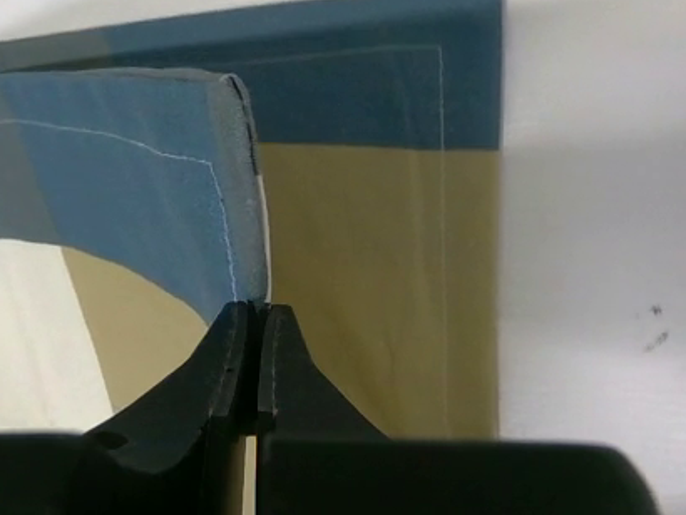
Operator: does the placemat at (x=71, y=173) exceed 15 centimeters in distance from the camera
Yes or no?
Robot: Yes.
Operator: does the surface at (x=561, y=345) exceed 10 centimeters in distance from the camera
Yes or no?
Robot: Yes.
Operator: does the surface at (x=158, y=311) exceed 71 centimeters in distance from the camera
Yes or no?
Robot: No.
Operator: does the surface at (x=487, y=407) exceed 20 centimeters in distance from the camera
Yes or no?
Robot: Yes.
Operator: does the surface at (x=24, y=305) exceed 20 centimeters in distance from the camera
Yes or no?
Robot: Yes.
